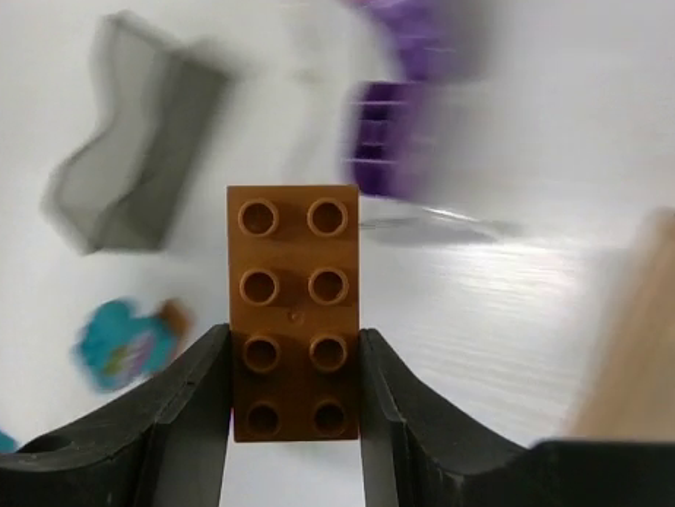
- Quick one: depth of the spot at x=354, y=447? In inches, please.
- That's 13.5 inches.
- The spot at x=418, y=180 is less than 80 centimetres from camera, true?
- Yes
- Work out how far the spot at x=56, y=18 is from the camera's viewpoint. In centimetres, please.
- It's roughly 60.8 centimetres from the lens.
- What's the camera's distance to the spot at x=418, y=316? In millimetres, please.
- Depth: 324 millimetres.
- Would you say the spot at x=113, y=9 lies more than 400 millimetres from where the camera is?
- Yes
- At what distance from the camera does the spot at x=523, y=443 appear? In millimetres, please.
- 284 millimetres.
